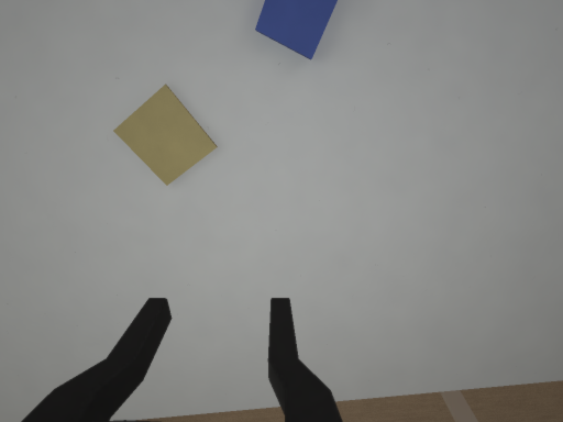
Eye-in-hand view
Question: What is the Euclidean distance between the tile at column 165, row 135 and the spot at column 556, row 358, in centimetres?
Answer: about 65.8 centimetres

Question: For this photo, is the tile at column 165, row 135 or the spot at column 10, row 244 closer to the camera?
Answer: the tile at column 165, row 135

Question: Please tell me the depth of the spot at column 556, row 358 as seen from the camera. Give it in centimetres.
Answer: about 43.7 centimetres

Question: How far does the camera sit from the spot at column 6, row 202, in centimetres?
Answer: about 29.1 centimetres

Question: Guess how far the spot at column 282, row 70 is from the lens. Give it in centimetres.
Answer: about 24.1 centimetres

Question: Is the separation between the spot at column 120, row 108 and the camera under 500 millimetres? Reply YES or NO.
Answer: YES

